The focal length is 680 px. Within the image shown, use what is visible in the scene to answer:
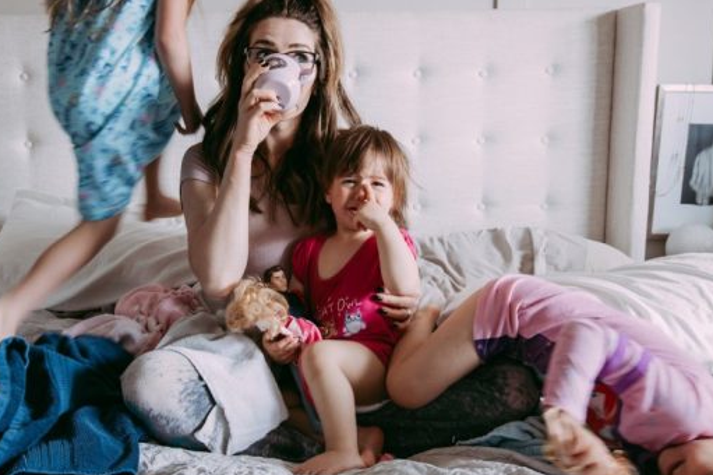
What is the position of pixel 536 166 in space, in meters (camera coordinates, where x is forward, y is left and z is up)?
(2.05, -0.53, 0.21)

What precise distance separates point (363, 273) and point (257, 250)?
221 millimetres

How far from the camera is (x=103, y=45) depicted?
0.98m

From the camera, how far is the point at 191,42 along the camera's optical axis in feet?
5.86

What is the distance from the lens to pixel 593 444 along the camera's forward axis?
88 cm

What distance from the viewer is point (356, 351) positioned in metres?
1.14

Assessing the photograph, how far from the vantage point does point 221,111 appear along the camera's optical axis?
1184 mm

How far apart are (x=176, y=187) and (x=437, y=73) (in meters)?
0.82

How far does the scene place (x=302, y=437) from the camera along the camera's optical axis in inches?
44.5

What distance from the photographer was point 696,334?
4.48 ft

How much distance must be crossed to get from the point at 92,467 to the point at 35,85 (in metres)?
1.29

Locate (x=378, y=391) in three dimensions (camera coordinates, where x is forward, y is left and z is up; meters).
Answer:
(1.17, -0.04, -0.26)

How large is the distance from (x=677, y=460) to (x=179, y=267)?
1.09 m

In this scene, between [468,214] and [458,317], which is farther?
[468,214]

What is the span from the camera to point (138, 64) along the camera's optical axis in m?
1.01

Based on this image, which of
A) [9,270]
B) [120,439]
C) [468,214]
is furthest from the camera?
[468,214]

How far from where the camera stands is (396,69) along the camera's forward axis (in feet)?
6.44

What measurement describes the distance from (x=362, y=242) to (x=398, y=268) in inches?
4.9

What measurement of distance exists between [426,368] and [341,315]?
176 millimetres

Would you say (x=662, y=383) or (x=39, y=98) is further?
(x=39, y=98)

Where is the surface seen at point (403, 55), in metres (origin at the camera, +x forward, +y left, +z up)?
(1.96, -0.14, 0.53)

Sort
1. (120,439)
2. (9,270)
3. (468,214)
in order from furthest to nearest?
(468,214) > (9,270) > (120,439)

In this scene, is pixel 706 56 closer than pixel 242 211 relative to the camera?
No
